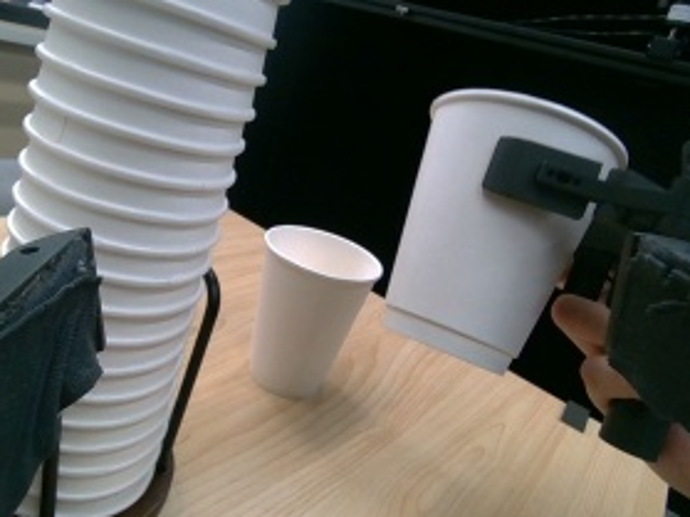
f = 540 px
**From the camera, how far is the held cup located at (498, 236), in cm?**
22.3 centimetres

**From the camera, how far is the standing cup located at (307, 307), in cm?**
36.8 centimetres

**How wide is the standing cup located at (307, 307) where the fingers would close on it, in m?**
0.069 metres

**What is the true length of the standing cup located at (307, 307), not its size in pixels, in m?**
0.127 metres

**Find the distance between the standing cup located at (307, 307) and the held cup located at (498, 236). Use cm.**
17.1 centimetres

